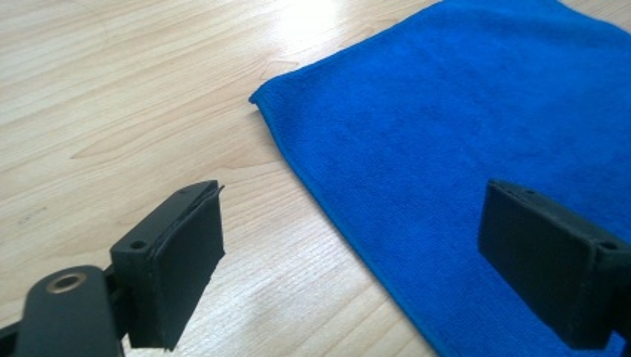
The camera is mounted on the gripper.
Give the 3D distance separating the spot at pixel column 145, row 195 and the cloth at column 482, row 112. ~22.2 centimeters.
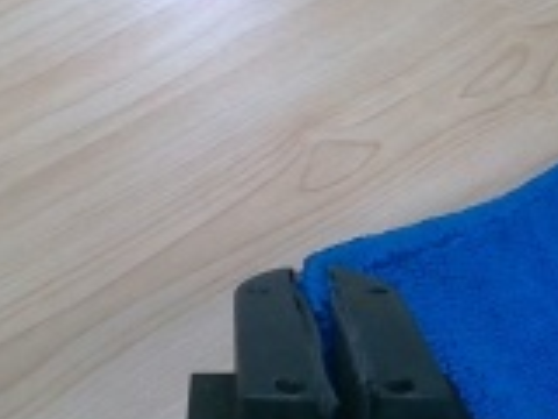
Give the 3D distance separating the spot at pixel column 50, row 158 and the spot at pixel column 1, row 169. ~1.5 centimeters.
